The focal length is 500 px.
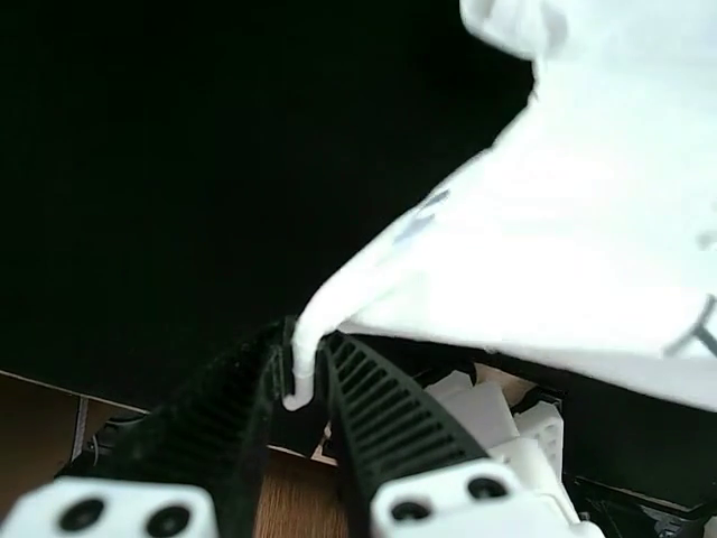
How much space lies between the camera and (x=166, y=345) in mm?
273

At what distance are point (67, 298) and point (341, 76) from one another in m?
0.184

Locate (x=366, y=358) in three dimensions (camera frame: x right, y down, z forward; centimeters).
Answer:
(0.2, 2.0, 11.2)

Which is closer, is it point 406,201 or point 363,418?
point 363,418

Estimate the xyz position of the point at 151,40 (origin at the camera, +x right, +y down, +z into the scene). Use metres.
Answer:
(-0.087, -0.096, 0.215)

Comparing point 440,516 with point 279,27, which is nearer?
point 440,516

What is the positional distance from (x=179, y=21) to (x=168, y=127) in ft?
0.144

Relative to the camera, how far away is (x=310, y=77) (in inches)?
8.37

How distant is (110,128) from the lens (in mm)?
232

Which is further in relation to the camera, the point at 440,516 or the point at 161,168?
the point at 161,168

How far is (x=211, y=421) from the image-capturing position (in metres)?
0.092

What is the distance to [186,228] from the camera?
245 millimetres

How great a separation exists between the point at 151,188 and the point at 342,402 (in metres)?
0.181

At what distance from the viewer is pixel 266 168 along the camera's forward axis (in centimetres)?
22.9

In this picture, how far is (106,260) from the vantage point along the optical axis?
257 millimetres

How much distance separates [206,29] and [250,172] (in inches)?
2.37

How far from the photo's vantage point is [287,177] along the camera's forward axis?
0.753 ft
